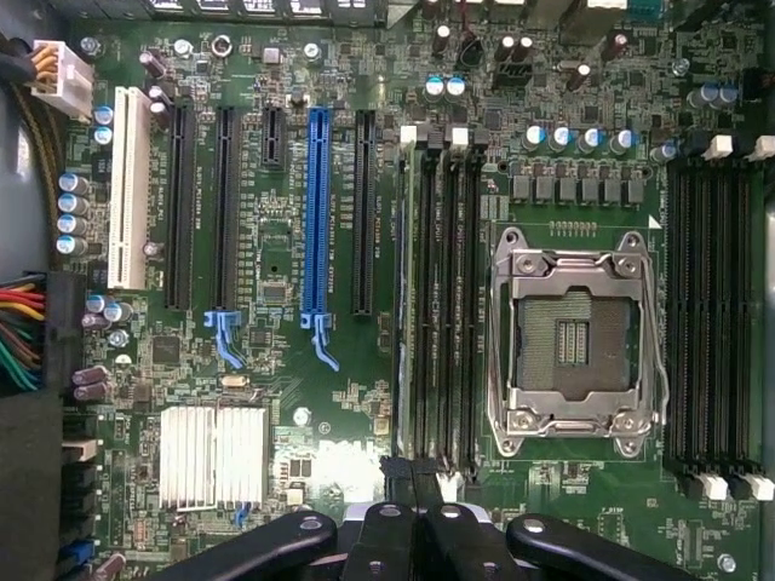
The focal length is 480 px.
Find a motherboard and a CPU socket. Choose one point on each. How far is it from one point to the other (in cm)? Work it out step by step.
Motherboard: pixel (453, 235), depth ~ 21.8 cm
CPU socket: pixel (574, 360), depth ~ 21.8 cm
Offset across the image ~ 8.0 cm
Depth offset = 21.8 - 21.8 = 0.0 cm
Distance = sqrt(offset across the image**2 + depth offset**2) = sqrt(8.0**2 + 0.0**2) = 8.0 cm
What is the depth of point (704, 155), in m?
0.213
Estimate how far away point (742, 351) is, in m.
0.219
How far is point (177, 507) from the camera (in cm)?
20.9
